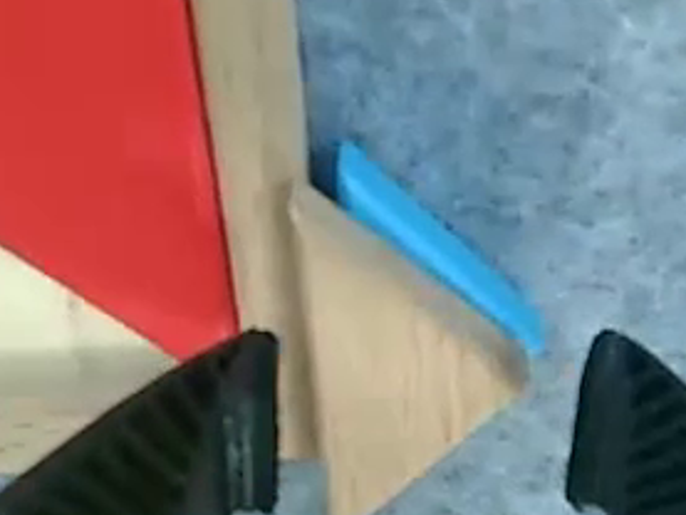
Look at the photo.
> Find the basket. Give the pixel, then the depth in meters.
not found
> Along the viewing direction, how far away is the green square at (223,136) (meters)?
not in the image
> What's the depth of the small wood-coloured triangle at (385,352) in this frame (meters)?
~0.129 m
